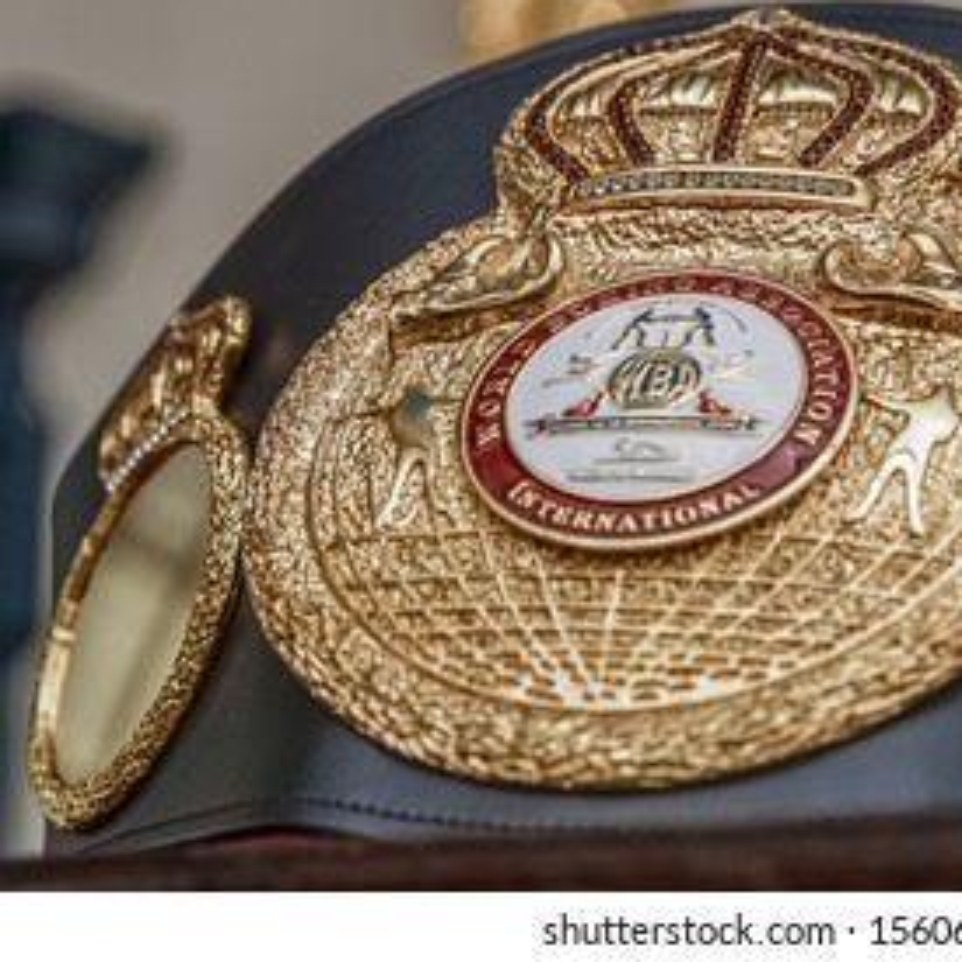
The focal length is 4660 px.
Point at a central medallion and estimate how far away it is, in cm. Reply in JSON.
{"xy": [659, 411], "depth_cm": 103.1}
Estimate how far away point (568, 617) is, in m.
1.020
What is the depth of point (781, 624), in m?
1.014
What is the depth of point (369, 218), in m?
1.130
